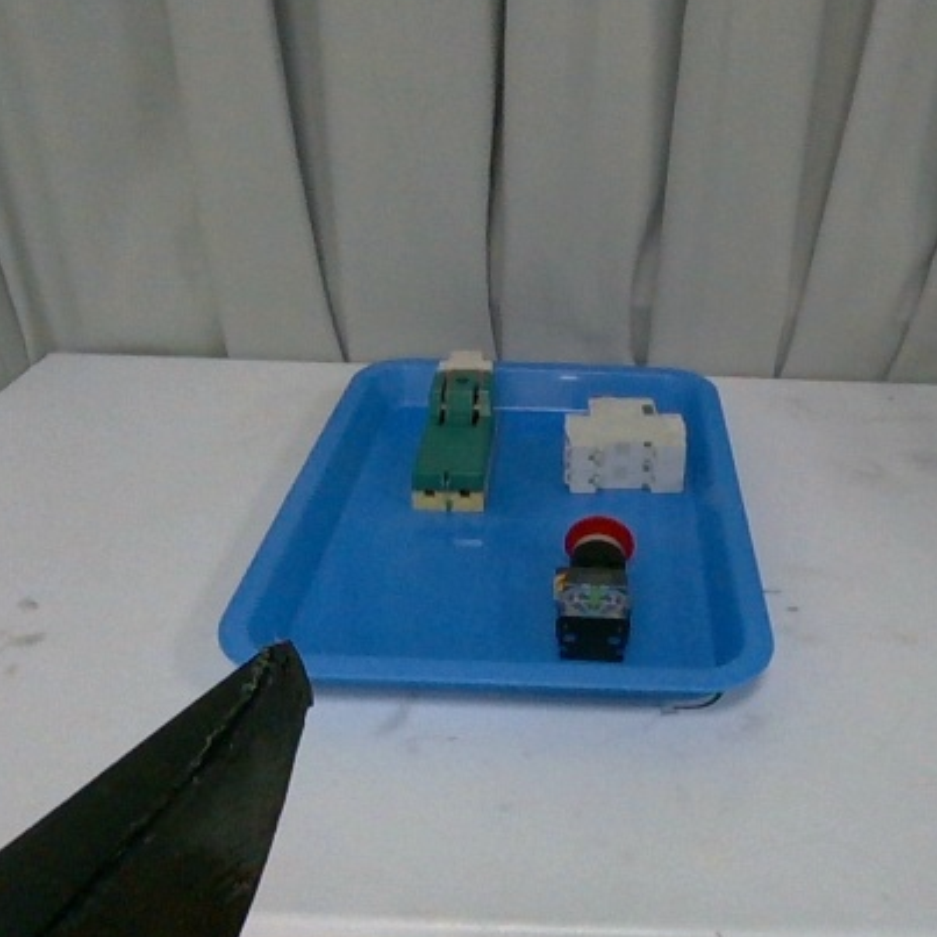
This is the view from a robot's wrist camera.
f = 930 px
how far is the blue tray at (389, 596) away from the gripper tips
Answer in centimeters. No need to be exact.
Approximately 43 centimeters.
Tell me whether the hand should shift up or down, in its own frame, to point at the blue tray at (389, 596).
Down.
